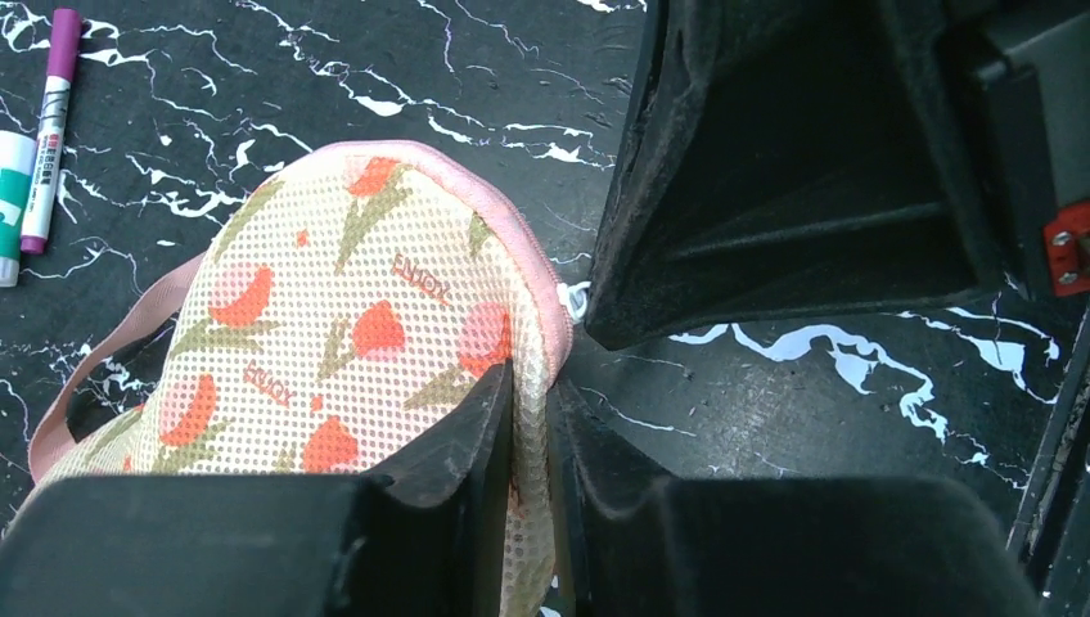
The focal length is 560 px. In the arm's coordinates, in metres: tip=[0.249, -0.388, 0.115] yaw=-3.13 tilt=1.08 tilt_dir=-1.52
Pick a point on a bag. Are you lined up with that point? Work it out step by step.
Bag: pixel (373, 286)
Spot straight below the gripper: (549, 401)
Offset right in the image ≈ -0.049 m
Offset up in the image ≈ 0.031 m
Image right, in the arm's axes = (cos(yaw), sin(yaw)) = (cos(-3.13), sin(-3.13)) = (-1.000, -0.012)
Image up, in the arm's axes = (-sin(yaw), cos(yaw)) = (0.012, -1.000)
Move = offset right × image right + offset up × image up = -0.049 × (-1.000, -0.012) + 0.031 × (0.012, -1.000) = (0.049, -0.030) m
Goal = tip + move = (0.249, -0.388) + (0.049, -0.030) = (0.298, -0.418) m
Distance to move = √(0.049² + (-0.030)²) = 0.057 m
Lined up (within 0.02 m)? 0.057 ≥ 0.02, so no
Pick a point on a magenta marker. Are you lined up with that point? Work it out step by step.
Magenta marker: pixel (28, 234)
Spot straight below the gripper: (549, 401)
Offset right in the image ≈ -0.271 m
Offset up in the image ≈ 0.085 m
Image right, in the arm's axes = (cos(yaw), sin(yaw)) = (cos(-3.13), sin(-3.13)) = (-1.000, -0.012)
Image up, in the arm's axes = (-sin(yaw), cos(yaw)) = (0.012, -1.000)
Move = offset right × image right + offset up × image up = -0.271 × (-1.000, -0.012) + 0.085 × (0.012, -1.000) = (0.272, -0.082) m
Goal = tip + move = (0.249, -0.388) + (0.272, -0.082) = (0.521, -0.470) m
Distance to move = √(0.272² + (-0.082)²) = 0.284 m
Lined up (within 0.02 m)? 0.284 ≥ 0.02, so no
